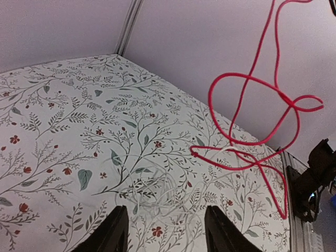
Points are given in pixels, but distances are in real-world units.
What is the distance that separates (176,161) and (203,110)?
25.5 cm

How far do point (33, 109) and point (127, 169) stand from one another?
20.1 centimetres

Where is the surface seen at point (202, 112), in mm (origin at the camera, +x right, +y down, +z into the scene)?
(106, -32, 510)

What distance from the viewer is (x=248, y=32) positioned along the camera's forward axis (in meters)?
0.475

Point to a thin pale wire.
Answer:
(157, 191)

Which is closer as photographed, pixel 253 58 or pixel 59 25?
pixel 59 25

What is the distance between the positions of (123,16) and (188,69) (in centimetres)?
32.9

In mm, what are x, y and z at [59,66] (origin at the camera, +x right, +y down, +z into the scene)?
(-288, -154, 407)

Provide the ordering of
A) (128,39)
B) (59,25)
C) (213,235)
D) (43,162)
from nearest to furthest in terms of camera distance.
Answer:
1. (213,235)
2. (43,162)
3. (59,25)
4. (128,39)

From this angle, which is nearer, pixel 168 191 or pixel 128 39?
pixel 168 191

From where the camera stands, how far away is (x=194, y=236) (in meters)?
0.201

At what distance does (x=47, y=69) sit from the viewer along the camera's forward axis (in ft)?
1.223

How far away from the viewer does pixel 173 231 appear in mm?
198

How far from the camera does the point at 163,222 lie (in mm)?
204

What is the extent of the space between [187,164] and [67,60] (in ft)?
1.453

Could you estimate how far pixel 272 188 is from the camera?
1.130 feet

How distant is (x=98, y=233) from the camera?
64 mm

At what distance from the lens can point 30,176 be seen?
172 mm
